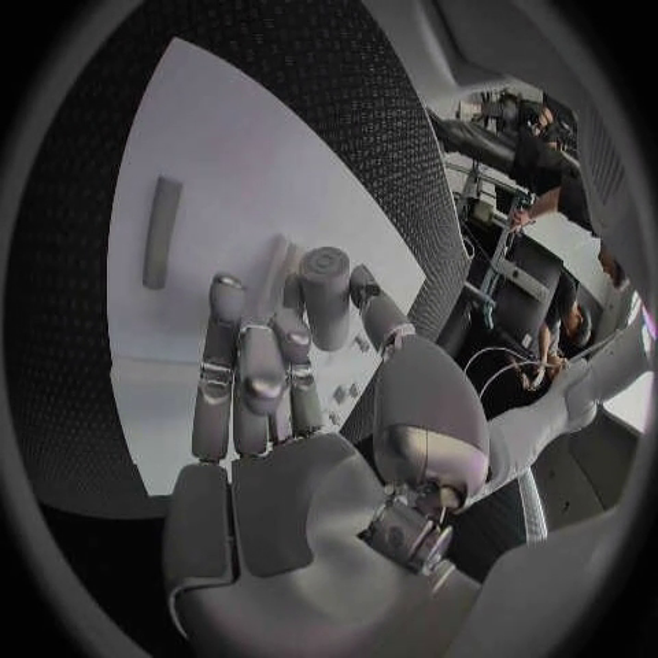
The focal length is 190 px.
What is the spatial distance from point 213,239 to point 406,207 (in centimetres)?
20.9

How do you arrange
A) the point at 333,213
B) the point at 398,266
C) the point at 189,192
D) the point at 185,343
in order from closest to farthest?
the point at 189,192 < the point at 185,343 < the point at 333,213 < the point at 398,266

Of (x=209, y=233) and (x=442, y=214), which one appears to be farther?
(x=442, y=214)

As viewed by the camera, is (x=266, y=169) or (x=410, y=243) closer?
(x=266, y=169)

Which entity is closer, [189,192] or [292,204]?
[189,192]

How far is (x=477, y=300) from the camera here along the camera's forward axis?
0.90m

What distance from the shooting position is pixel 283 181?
0.351ft

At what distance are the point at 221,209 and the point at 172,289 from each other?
0.05 m

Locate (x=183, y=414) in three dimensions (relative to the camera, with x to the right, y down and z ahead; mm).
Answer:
(-136, 66, 138)

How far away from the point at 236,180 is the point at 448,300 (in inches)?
22.52

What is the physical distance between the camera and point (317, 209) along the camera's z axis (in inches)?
5.15

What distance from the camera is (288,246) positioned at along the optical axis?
13.0 cm

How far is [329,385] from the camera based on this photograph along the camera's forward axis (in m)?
0.26

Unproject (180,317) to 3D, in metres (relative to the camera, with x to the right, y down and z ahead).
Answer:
(-0.101, -0.006, 0.106)

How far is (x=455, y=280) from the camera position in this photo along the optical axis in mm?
438

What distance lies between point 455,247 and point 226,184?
1.467ft

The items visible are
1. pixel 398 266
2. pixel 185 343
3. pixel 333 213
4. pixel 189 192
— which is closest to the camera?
pixel 189 192

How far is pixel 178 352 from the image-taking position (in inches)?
4.54

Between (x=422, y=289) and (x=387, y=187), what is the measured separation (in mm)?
207

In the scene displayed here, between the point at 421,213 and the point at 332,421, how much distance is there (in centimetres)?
29.0

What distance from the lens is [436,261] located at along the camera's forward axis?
0.31 m

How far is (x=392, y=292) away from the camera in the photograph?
24.7 cm

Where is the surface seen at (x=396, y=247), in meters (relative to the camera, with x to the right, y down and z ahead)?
(0.090, -0.080, 0.209)
